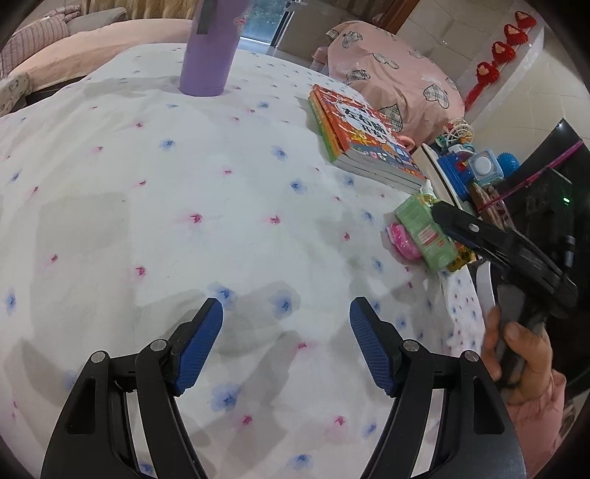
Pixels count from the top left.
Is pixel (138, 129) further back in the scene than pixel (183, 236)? Yes
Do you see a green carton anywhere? Yes
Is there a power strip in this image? No
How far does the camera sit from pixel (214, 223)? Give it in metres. I'd say 0.155 meters.
